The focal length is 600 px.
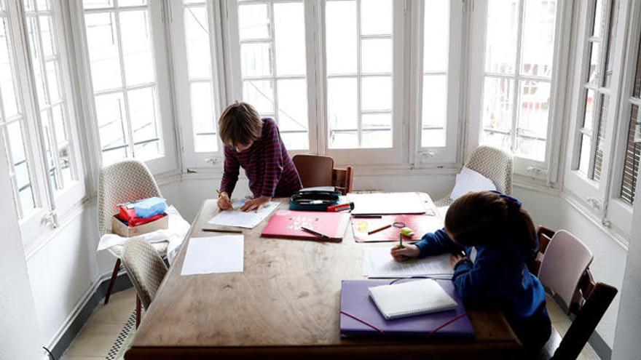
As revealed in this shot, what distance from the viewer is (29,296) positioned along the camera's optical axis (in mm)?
2754

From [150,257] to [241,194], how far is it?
1.91 m

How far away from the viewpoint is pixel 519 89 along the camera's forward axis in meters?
4.11

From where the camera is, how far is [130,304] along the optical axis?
4.05 metres

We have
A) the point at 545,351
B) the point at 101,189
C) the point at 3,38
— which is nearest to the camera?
the point at 545,351

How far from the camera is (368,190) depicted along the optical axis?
4.55 meters

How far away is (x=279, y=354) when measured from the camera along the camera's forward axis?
6.27ft

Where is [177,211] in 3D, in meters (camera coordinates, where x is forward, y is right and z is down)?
(4.37, -1.04, 0.23)

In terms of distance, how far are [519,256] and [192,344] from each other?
113 cm

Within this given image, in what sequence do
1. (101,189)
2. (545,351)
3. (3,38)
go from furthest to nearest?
(101,189)
(3,38)
(545,351)

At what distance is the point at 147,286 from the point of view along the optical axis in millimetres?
2523

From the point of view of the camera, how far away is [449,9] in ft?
13.8

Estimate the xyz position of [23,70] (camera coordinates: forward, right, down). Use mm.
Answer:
(3238, -1599, -589)

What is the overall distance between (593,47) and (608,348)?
175 cm

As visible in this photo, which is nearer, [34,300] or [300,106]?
[34,300]

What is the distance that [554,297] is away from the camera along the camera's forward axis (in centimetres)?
394

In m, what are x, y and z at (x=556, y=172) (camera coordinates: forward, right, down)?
(3.98, 1.57, -0.05)

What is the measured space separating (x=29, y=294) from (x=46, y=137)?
1216mm

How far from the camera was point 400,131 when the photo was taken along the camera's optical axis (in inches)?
175

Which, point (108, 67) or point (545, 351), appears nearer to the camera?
point (545, 351)

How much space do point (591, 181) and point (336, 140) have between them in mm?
1800

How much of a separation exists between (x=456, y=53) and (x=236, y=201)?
1979 mm

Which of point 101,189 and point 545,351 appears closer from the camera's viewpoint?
point 545,351
